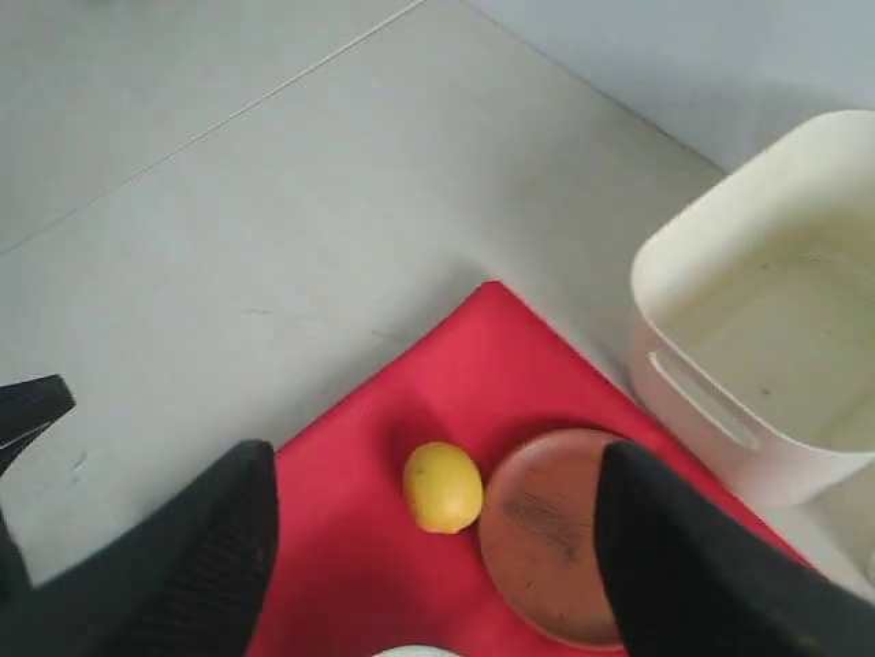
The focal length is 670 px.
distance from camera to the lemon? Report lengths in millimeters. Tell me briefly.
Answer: About 473 mm.
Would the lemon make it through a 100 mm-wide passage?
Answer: yep
